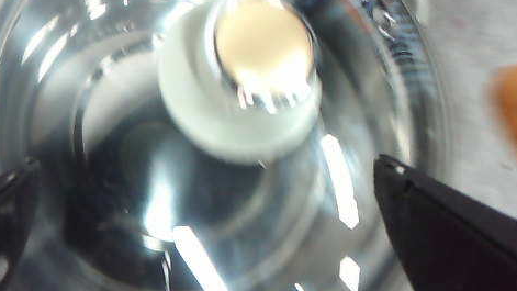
Quick one: lateral offset from the jaws to the lid at pixel 189,94, in m? Format: JSON Positive means right.
Answer:
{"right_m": -0.007}
Compute the depth of the lid at pixel 189,94 in camera coordinates. I need it in m. Format: JSON
Answer:
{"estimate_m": 0.190}
